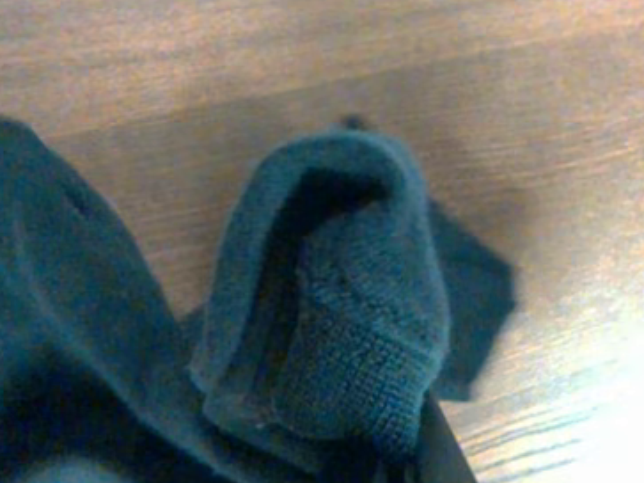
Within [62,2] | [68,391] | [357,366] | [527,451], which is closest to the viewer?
[357,366]

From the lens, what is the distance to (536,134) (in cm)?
37.5

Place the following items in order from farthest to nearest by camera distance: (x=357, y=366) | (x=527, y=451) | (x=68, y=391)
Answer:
(x=527, y=451), (x=68, y=391), (x=357, y=366)

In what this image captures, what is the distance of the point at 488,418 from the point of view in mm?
339

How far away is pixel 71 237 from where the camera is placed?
32.8 cm

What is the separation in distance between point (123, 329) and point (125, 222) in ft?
0.22

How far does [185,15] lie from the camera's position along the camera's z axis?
1.229 ft

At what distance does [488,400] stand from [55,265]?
0.822ft

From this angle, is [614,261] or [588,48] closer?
[614,261]

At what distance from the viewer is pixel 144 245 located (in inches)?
13.70

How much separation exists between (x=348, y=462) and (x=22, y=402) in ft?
0.96

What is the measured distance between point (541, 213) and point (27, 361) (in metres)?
0.31

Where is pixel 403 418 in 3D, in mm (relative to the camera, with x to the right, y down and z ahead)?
(12, 26, 84)

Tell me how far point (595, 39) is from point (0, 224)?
1.286 ft

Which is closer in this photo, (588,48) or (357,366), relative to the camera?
(357,366)

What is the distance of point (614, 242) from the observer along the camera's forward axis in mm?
364

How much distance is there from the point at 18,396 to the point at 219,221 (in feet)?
0.44

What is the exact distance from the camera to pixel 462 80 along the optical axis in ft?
1.24

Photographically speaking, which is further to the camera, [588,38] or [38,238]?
[588,38]

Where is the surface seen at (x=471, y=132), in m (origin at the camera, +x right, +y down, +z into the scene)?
(0.099, -0.073, 0.372)

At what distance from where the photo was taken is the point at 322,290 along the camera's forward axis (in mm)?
93

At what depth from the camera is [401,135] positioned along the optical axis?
36.8cm

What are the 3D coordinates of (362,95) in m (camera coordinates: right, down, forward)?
(0.027, -0.095, 0.372)
